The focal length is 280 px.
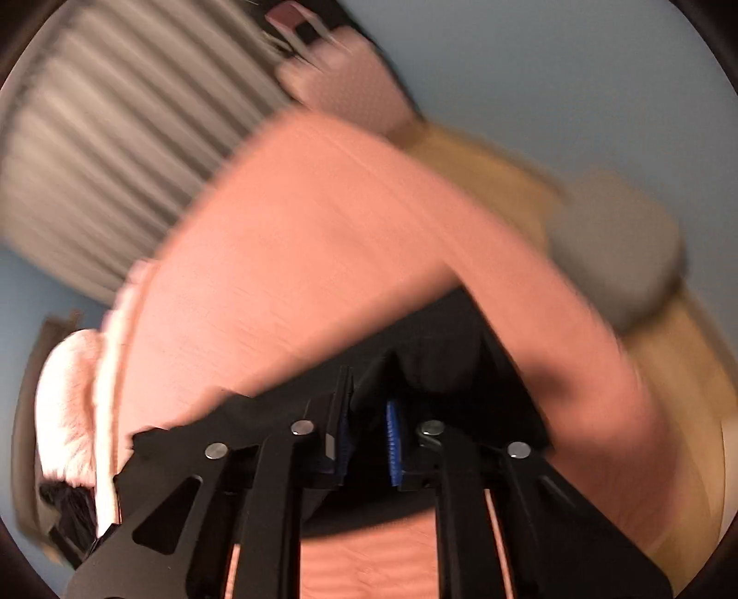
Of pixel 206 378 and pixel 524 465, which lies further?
pixel 206 378

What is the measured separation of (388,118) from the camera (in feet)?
3.986

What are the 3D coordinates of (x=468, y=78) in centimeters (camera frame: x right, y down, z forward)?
(36.1, -83.4, 77.9)

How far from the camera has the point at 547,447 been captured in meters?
0.155

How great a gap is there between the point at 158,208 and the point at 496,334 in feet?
6.255

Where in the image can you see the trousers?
(438, 350)

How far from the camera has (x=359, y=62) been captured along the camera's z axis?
903 millimetres

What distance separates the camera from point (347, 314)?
0.305 meters

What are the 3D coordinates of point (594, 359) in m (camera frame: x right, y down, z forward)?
(0.165, 0.042, 0.163)

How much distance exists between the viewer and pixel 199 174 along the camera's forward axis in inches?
52.32

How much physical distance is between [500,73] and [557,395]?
3.163 feet

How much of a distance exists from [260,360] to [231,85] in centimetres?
153.4

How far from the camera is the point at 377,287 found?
30.2cm

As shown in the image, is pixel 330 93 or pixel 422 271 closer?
pixel 422 271

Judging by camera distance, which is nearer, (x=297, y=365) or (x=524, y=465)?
(x=524, y=465)

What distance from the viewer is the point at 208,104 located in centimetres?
108.3

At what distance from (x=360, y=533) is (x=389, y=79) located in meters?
1.492

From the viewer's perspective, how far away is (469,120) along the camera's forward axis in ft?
3.331
